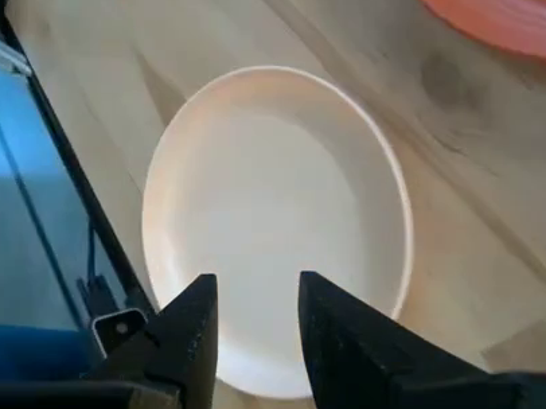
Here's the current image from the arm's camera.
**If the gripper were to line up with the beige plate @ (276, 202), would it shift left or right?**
Right

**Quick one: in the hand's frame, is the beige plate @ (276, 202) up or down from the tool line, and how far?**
2.7 cm down

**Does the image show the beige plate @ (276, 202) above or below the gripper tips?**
Above

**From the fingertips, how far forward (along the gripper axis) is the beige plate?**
15.1 cm

